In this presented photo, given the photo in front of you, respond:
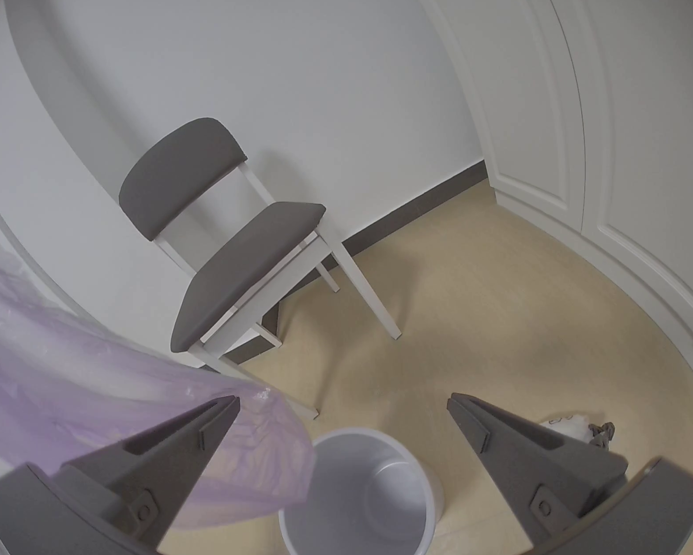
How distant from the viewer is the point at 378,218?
0.976m

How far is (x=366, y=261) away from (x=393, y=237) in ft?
0.545

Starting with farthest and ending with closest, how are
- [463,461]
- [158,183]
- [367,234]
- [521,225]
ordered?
[367,234], [521,225], [158,183], [463,461]

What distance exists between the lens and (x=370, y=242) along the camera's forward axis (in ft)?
3.373

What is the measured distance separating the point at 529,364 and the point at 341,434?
1.408 ft

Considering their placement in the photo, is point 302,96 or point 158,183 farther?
point 302,96

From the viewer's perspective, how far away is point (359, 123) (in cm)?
74.9

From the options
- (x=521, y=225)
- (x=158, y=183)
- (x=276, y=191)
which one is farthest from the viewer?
(x=276, y=191)

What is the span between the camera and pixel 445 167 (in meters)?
0.885

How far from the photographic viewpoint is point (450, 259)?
738mm

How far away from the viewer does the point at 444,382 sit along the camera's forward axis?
48.5 cm

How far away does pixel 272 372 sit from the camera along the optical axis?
0.805m

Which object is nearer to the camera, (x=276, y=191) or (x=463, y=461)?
(x=463, y=461)

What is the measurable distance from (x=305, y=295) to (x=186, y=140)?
2.493ft

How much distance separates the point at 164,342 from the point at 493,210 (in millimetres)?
1467

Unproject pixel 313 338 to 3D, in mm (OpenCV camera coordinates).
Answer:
(-121, 225, 819)

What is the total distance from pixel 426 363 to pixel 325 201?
69.8 cm

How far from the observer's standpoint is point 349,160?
2.695ft

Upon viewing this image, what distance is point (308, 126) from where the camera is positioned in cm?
72.9

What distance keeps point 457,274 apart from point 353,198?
0.502 meters

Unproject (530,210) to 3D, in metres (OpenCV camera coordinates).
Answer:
(0.595, -0.221, 0.607)

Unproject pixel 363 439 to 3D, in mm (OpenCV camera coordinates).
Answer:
(26, 242, 296)
